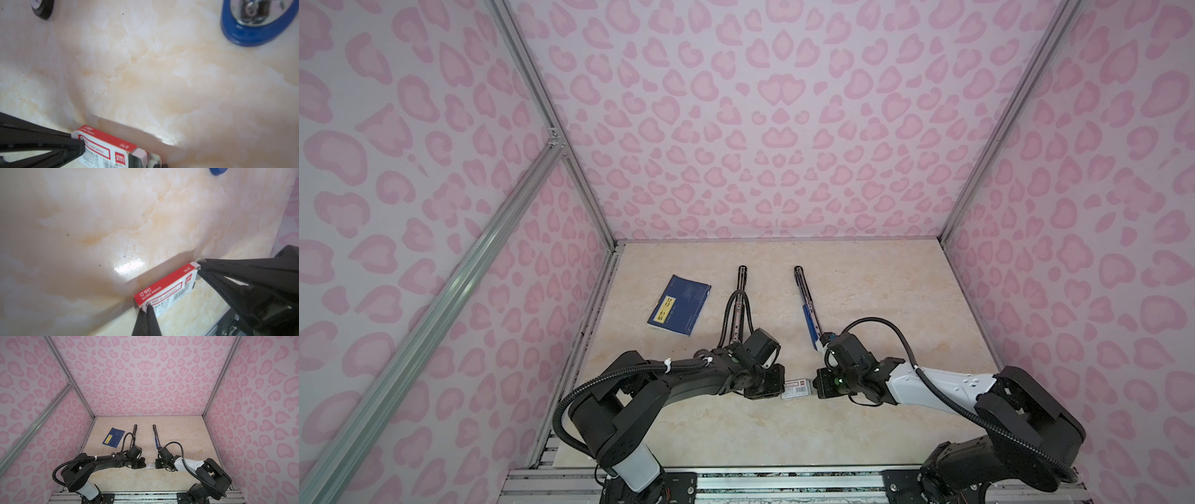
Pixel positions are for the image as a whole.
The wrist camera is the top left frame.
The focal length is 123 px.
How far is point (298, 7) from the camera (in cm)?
6.2
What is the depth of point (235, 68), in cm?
8.0
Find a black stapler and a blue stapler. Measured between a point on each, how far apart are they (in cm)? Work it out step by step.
Black stapler: pixel (42, 4), depth ≈ 14.9 cm
Blue stapler: pixel (259, 18), depth ≈ 6.6 cm
Offset across the image ≈ 20.7 cm
Depth offset = 14.9 − 6.6 = 8.3 cm
Total distance = √(offset across the image² + depth offset²) = √(20.7² + 8.3²) = 22.3 cm
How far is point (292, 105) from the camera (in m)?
0.070
